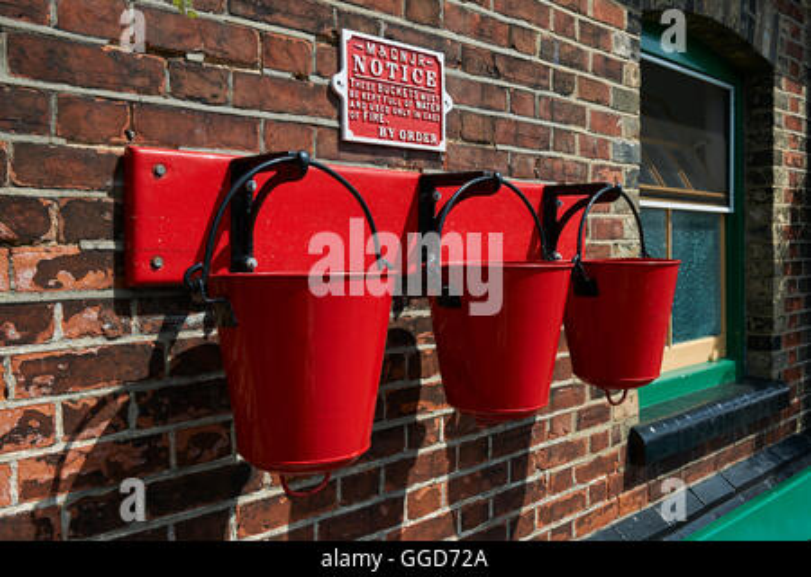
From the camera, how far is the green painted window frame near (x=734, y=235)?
Around 305.2cm.
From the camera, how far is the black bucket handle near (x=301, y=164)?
Around 142.4cm.
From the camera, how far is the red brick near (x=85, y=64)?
Around 140.4cm.
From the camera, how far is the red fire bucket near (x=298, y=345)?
Around 129.3cm.
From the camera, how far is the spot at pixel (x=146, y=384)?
Around 146.1cm.
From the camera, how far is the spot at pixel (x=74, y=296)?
Around 139.3cm.
